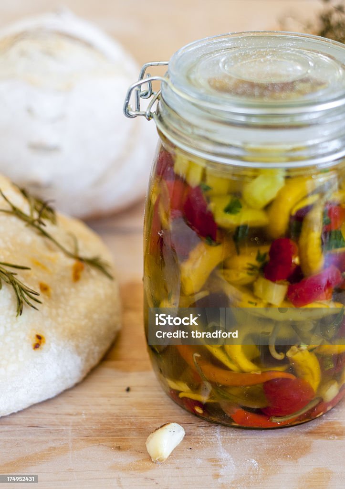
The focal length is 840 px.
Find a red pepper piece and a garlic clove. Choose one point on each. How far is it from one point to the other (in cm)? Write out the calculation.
Red pepper piece: at (255, 419), depth ≈ 40.4 cm
Garlic clove: at (164, 441), depth ≈ 39.9 cm
Gap in the image plane ≈ 4.4 cm
Depth gap = 40.4 − 39.9 = 0.5 cm
Distance = √(gap in the image plane² + depth gap²) = √(4.4² + 0.5²) = 4.4 cm
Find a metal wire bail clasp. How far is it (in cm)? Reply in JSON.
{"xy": [143, 92], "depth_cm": 39.5}
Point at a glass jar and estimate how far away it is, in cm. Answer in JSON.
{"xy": [247, 228], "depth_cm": 35.4}
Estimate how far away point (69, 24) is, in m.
0.590
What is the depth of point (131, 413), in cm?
42.6
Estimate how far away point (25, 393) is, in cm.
41.6
